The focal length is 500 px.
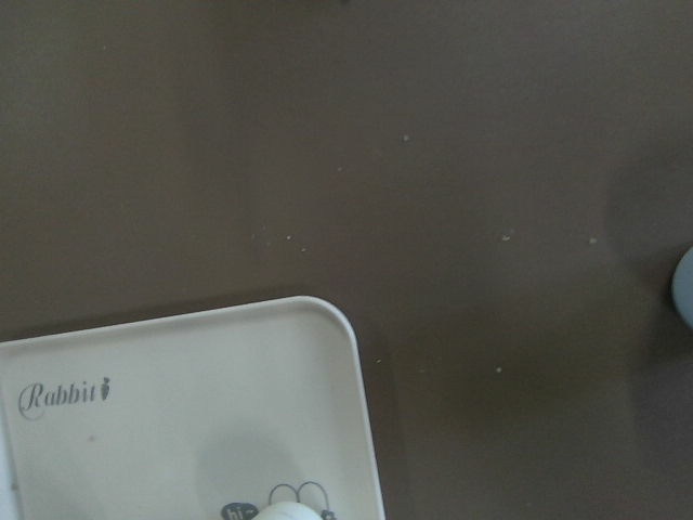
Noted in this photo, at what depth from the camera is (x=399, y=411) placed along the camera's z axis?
0.314m

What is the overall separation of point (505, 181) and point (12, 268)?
0.365m

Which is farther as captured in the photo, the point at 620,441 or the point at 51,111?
the point at 51,111

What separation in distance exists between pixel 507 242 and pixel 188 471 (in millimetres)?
266

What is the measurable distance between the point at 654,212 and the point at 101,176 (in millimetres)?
357

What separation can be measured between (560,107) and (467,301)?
12.2 centimetres

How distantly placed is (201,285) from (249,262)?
0.039 m

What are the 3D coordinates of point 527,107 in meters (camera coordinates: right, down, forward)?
(0.103, -0.086, 0.286)

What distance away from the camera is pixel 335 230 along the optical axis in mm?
318

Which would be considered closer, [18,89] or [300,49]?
[300,49]

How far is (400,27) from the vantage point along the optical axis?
302mm

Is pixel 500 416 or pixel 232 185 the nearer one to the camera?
pixel 500 416

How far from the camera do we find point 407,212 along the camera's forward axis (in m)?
0.306

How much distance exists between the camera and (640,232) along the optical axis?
27.5 centimetres

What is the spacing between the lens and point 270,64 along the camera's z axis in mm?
324

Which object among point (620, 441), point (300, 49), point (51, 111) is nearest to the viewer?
point (620, 441)

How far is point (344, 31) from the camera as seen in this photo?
1.017 feet

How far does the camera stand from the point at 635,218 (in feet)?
0.904

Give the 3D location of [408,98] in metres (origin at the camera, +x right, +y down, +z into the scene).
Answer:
(0.037, -0.097, 0.303)

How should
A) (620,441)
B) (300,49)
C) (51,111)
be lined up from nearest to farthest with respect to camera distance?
1. (620,441)
2. (300,49)
3. (51,111)

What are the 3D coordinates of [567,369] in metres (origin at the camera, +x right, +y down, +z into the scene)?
(0.127, 0.064, 0.288)

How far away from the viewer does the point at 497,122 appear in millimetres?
291

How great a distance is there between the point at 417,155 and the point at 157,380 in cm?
23.6
